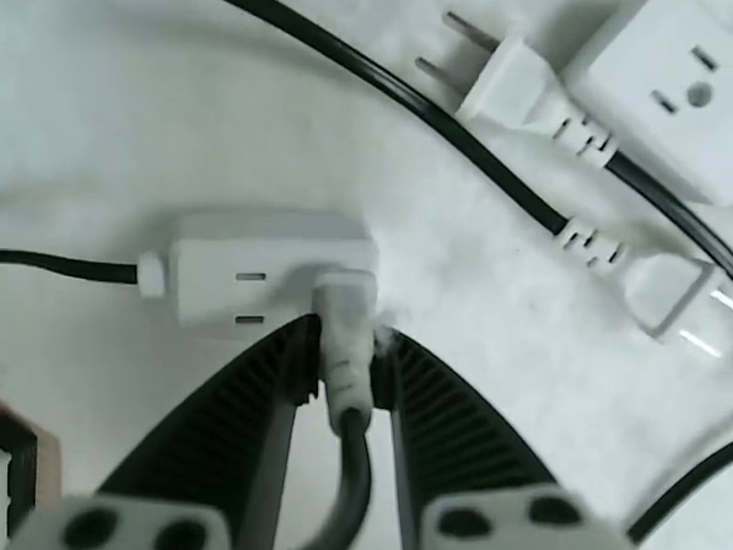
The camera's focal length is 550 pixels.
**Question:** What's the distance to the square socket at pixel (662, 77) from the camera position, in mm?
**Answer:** Approximately 117 mm

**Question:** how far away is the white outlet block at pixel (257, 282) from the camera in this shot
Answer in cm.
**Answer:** Approximately 14.2 cm

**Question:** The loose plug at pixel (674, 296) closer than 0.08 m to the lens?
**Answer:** No

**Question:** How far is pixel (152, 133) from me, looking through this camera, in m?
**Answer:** Approximately 0.147 m

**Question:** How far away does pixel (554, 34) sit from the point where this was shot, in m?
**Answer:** Approximately 0.136 m

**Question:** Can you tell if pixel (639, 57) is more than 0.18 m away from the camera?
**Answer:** No

